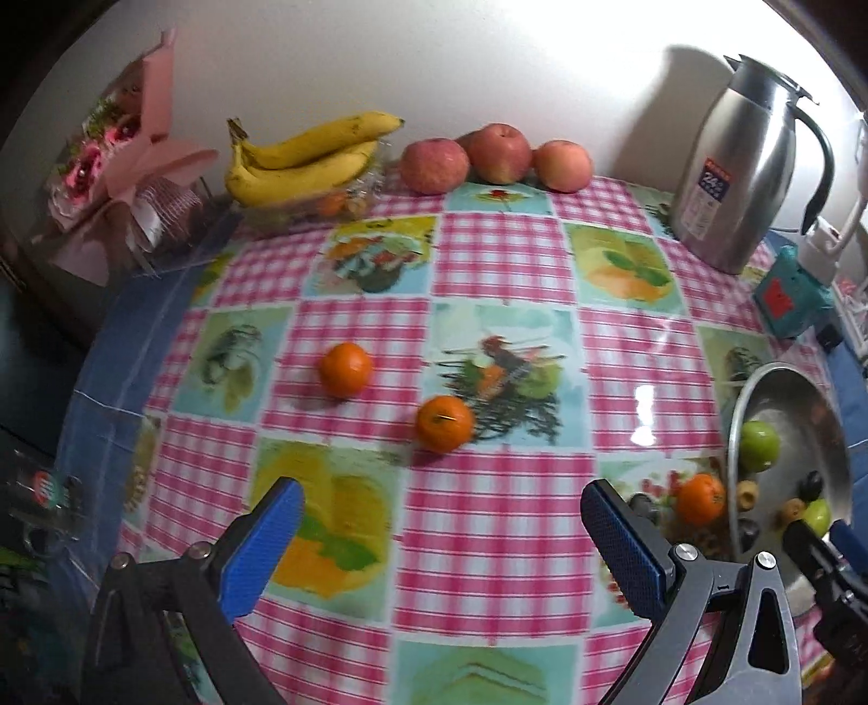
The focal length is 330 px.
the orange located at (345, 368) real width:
3.9 centimetres
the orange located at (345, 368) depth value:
21.6 centimetres
